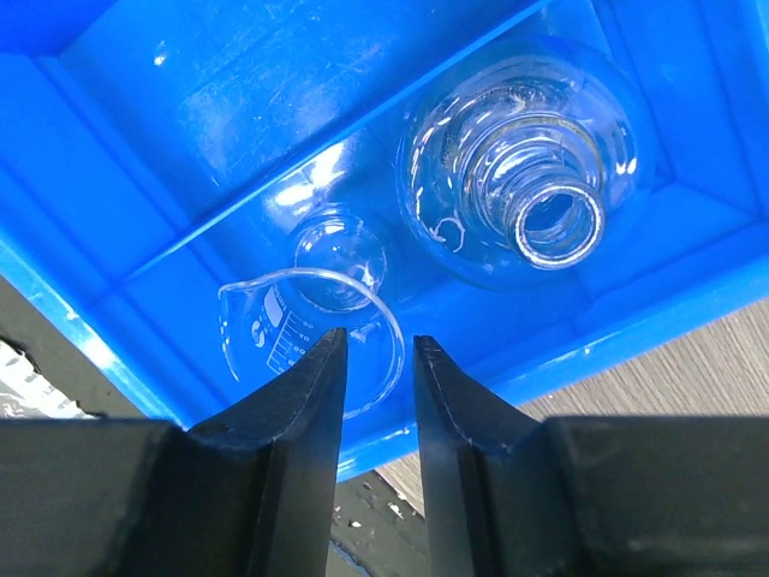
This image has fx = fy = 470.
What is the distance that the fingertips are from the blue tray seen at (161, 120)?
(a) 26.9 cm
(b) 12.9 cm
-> (b) 12.9 cm
